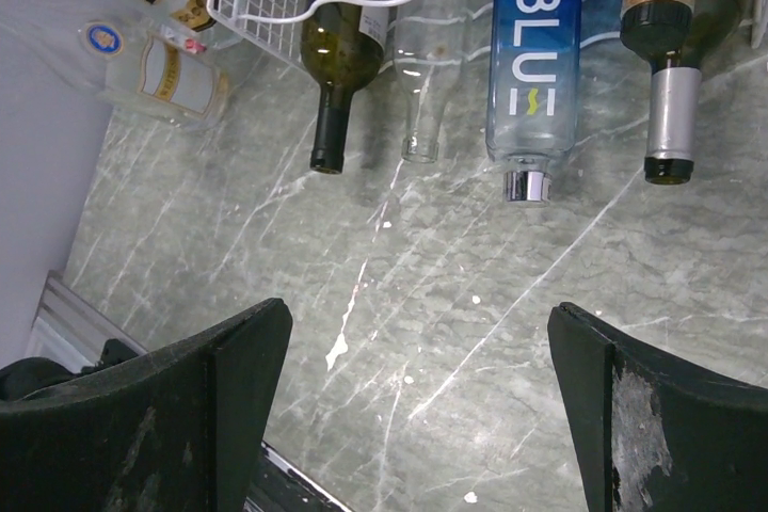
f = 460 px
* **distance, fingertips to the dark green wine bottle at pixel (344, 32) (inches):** 12.8
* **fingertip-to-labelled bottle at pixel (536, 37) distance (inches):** 9.5
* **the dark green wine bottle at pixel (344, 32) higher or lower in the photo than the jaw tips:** higher
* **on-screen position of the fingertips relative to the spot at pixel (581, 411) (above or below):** above
